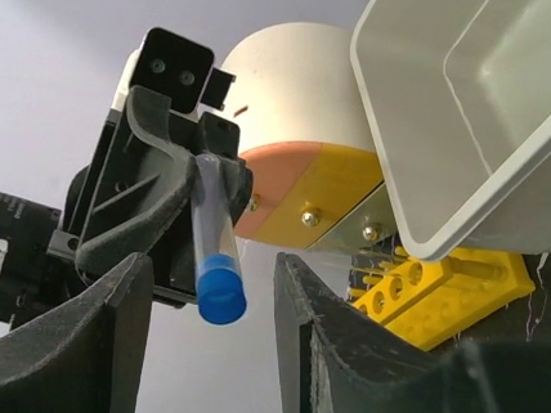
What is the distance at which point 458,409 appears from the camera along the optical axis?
38 mm

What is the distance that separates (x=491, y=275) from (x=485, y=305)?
3.0 cm

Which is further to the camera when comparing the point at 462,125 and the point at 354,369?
the point at 462,125

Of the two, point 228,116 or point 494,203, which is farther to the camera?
point 228,116

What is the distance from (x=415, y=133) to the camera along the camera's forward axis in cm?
50.8

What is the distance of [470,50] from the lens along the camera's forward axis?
0.589 m

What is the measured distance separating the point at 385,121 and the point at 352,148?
47 mm

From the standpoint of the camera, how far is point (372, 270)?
2.460 ft

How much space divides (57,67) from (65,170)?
14.1 centimetres

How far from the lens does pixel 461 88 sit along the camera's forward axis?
58.1 centimetres

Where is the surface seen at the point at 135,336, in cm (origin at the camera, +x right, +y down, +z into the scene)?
(-3.1, 2.9, 12.2)

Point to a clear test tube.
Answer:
(213, 207)

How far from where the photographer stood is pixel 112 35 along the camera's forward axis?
0.767m

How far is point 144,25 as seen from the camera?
0.784 m

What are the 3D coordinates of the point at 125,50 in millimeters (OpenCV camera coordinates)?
(-212, -220, 772)

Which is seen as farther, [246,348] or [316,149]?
[246,348]

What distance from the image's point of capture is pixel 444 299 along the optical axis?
0.523 meters

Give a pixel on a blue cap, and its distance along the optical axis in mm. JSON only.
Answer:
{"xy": [222, 288], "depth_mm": 142}

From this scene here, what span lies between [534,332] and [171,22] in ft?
2.006
